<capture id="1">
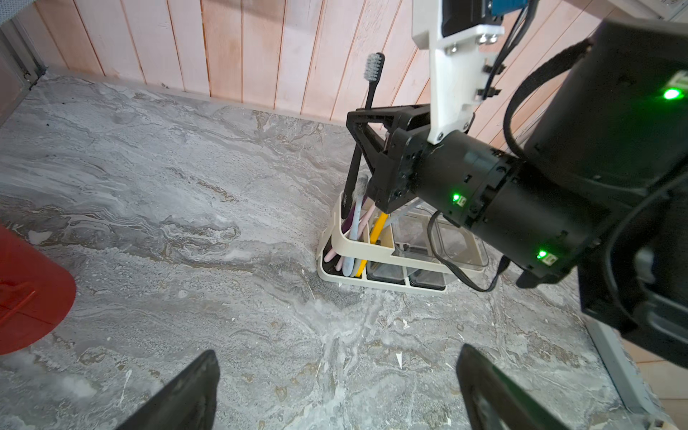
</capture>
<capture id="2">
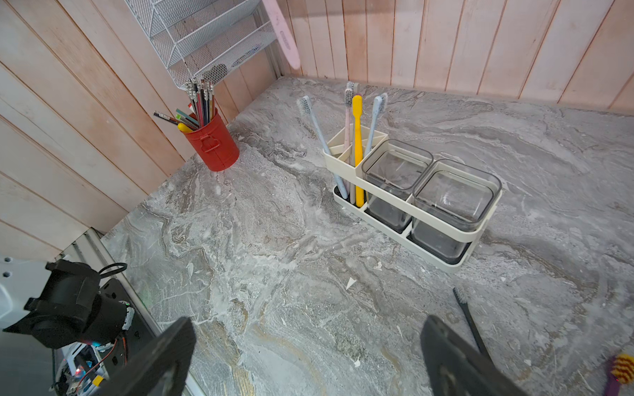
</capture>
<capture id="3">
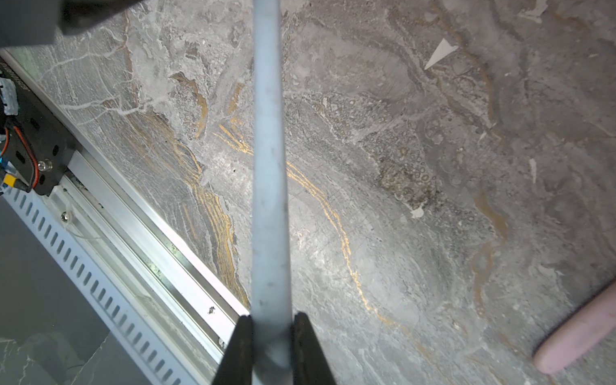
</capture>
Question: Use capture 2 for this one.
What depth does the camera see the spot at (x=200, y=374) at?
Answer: The spot at (x=200, y=374) sits about 13.3 inches away.

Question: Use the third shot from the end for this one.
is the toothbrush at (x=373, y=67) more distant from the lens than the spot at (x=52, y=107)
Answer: No.

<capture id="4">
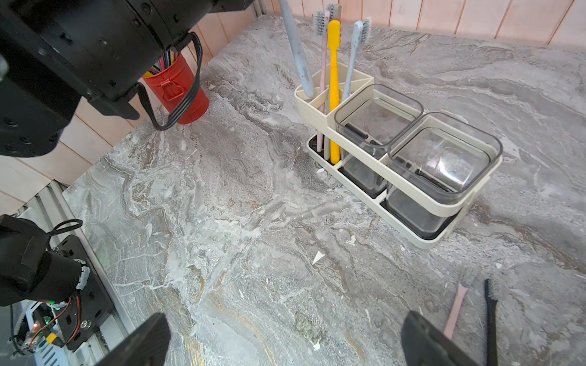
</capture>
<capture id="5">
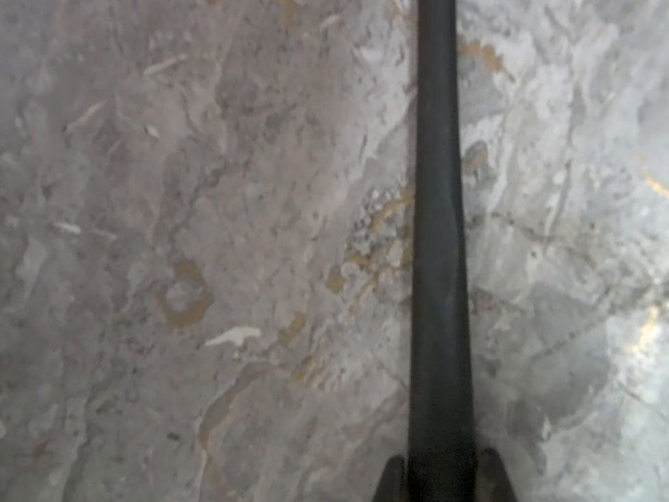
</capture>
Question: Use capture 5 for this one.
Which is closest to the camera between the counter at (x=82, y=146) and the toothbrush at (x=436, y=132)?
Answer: I'd say the toothbrush.

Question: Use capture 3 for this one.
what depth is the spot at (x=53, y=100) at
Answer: 9.4 inches.

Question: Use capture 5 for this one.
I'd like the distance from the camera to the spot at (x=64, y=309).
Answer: It's about 4.6 inches away.

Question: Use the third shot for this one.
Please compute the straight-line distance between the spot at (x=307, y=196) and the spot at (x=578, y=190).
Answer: Somewhere around 6.2 inches.

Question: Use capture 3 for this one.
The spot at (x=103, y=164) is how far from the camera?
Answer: 9.4 inches, roughly.

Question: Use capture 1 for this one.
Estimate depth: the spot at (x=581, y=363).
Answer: Depth: 17.4 inches.

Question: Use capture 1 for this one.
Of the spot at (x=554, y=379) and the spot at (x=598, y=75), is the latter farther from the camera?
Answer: No.

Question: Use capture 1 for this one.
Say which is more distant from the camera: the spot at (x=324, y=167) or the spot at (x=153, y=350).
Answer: The spot at (x=324, y=167) is the farther one.

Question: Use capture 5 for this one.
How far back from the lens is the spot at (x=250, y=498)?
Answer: It's roughly 4.5 inches from the lens.

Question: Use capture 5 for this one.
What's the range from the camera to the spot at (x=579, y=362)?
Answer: The spot at (x=579, y=362) sits about 3.2 inches away.

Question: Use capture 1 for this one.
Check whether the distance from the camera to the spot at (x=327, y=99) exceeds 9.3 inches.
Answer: Yes.

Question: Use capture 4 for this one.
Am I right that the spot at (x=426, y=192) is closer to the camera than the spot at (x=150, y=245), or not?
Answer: Yes.

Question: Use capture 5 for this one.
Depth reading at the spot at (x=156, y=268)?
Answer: Its depth is about 4.2 inches.

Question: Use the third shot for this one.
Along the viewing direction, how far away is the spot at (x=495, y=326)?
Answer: It's 7.8 inches away.

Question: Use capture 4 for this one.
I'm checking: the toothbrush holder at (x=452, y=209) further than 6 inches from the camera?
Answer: Yes.

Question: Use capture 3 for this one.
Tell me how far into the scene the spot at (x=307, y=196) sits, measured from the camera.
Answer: It's about 8.1 inches away.

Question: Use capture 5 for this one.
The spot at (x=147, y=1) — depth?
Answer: Somewhere near 3.7 inches.

